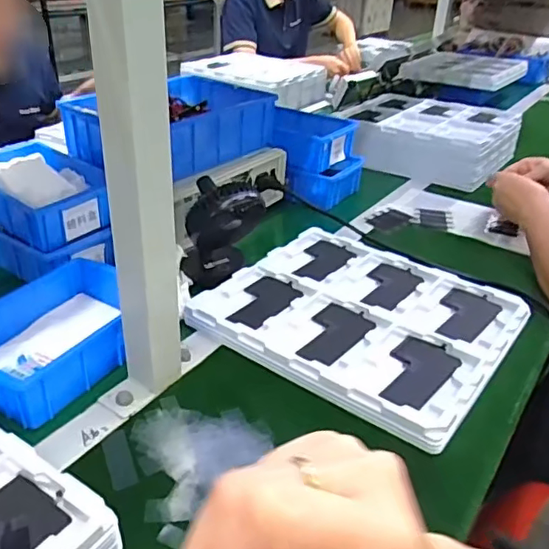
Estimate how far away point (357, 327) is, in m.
0.654
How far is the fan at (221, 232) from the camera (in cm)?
71.8
